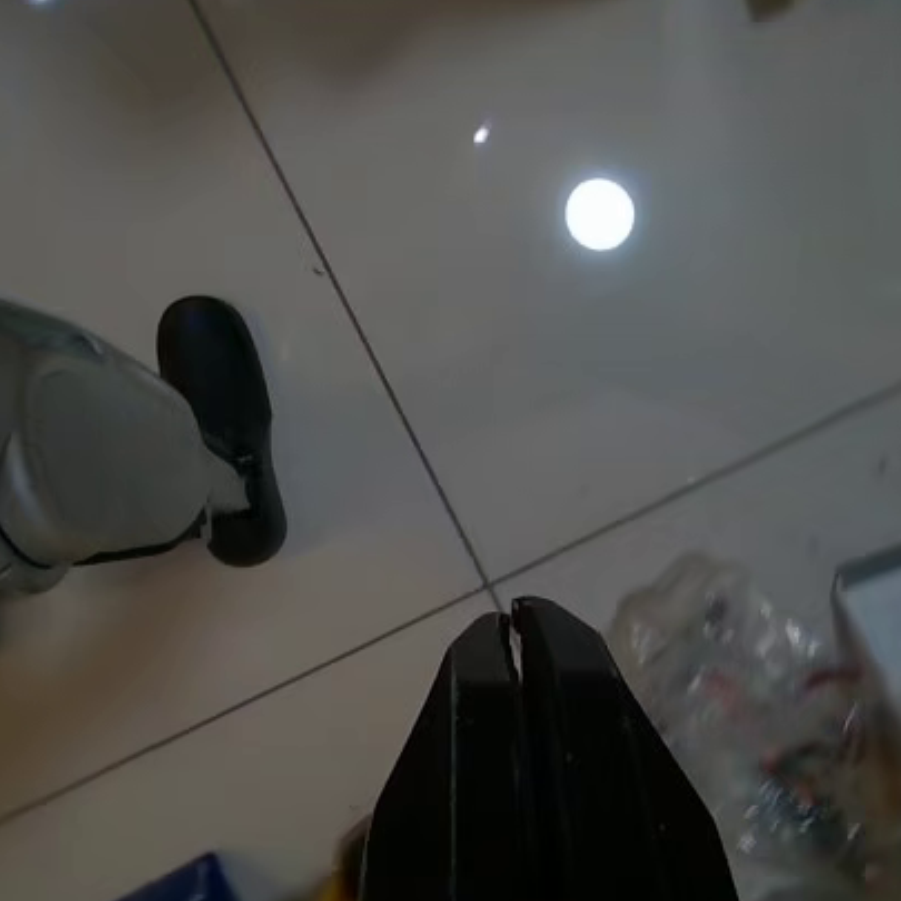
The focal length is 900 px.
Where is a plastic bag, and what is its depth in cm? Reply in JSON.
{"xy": [757, 708], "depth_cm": 67.5}
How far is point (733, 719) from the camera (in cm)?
67.3
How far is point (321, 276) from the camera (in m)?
0.633
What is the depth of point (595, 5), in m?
0.601
